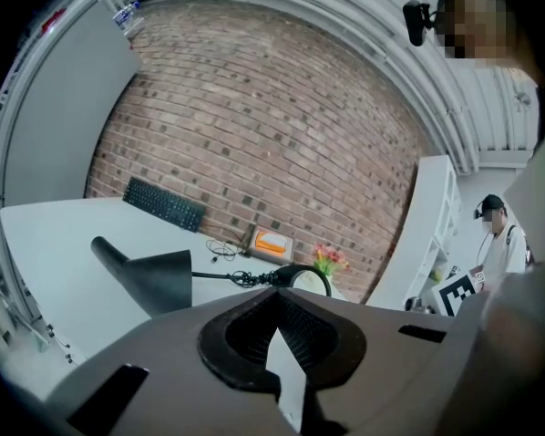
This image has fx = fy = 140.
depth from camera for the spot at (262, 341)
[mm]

79 millimeters

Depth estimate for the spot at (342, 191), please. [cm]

72.7 centimeters

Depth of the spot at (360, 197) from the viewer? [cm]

75.8 centimeters

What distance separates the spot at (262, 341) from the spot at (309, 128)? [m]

0.814 meters

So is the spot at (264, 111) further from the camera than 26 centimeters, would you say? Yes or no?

yes

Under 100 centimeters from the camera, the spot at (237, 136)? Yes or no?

yes

